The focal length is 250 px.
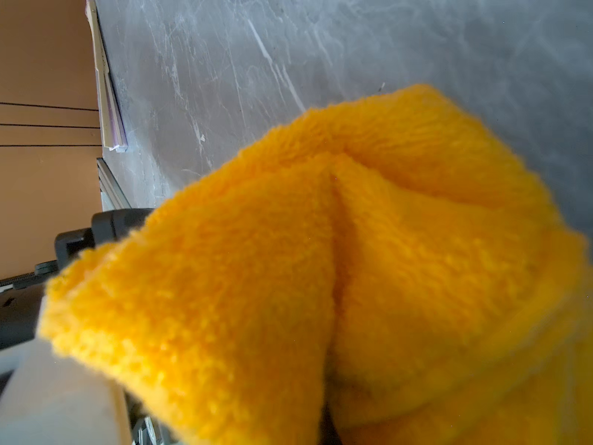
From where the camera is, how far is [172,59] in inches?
8.56

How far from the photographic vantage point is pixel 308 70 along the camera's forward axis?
0.404ft

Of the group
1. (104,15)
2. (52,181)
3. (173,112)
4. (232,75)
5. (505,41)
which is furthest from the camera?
(52,181)

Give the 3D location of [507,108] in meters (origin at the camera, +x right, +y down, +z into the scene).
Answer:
(0.064, -0.032, 0.078)

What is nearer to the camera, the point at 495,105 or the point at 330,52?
the point at 495,105

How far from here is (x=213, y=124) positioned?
0.626 feet

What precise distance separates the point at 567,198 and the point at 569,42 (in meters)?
0.038

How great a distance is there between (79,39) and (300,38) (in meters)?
0.545

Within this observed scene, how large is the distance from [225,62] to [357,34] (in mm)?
101

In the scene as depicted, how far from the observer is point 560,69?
7.0 centimetres

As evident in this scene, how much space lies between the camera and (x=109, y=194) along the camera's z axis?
525mm

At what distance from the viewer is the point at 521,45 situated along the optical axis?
0.074m

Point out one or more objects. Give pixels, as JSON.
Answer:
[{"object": "cloth", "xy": [359, 269]}]

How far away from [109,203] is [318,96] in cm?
58.8

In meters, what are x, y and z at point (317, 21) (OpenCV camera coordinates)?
(0.009, -0.088, 0.115)

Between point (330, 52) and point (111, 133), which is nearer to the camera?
point (330, 52)

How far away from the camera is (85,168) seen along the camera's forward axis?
544mm

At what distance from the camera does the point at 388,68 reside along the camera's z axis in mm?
99
